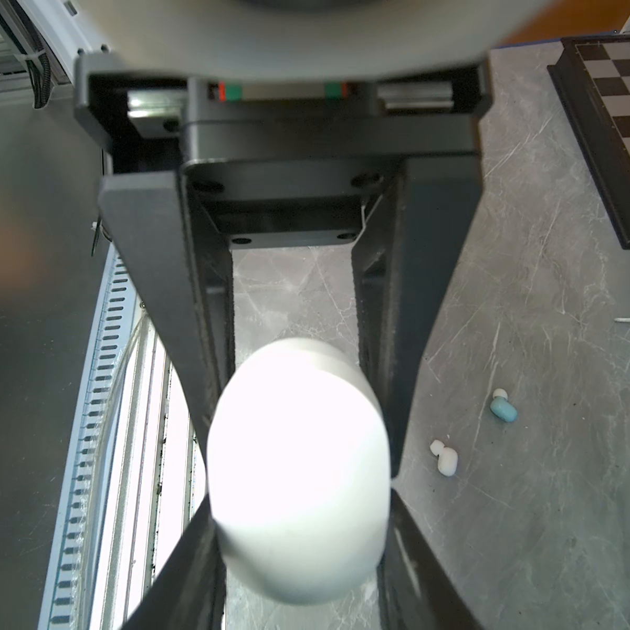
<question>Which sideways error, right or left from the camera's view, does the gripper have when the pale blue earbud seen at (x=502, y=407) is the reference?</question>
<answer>Left.</answer>
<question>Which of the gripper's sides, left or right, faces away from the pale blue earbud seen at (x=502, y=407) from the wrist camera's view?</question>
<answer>Left.</answer>
